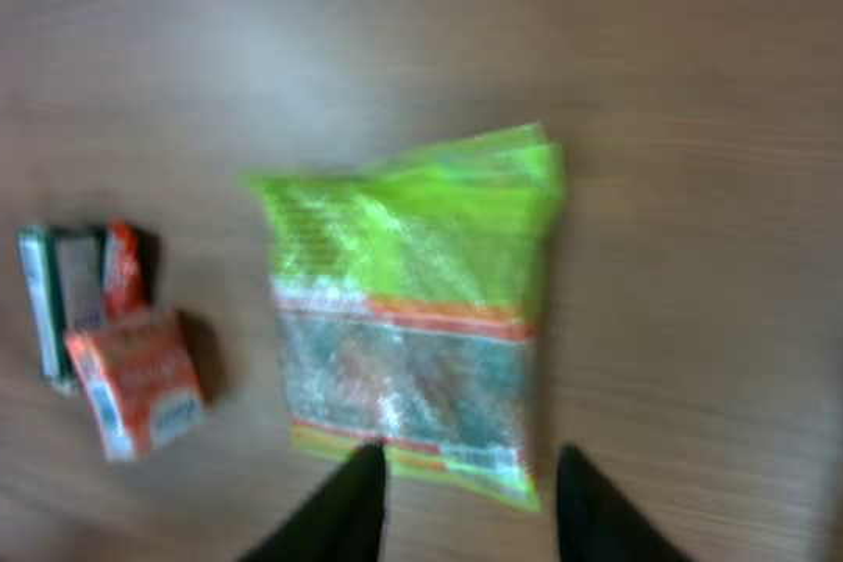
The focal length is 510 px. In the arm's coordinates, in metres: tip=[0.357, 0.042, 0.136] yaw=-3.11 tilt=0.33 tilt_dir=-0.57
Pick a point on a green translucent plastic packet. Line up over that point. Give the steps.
Green translucent plastic packet: pixel (406, 256)
Where the gripper would land: (559, 281)
Error right in the picture ≈ -0.068 m
Error up in the picture ≈ 0.011 m
Picture right, in the arm's axes = (cos(yaw), sin(yaw)) = (cos(-3.11), sin(-3.11)) = (-1.000, -0.032)
Picture up, in the arm's axes = (-sin(yaw), cos(yaw)) = (0.032, -1.000)
Move = error right × picture right + error up × picture up = -0.068 × (-1.000, -0.032) + 0.011 × (0.032, -1.000) = (0.068, -0.009) m
Target = tip + move = (0.357, 0.042) + (0.068, -0.009) = (0.425, 0.033) m
Length of the move = √(0.068² + (-0.009)²) = 0.069 m
Lined up already (within 0.02 m)? 0.069 ≥ 0.02, so no
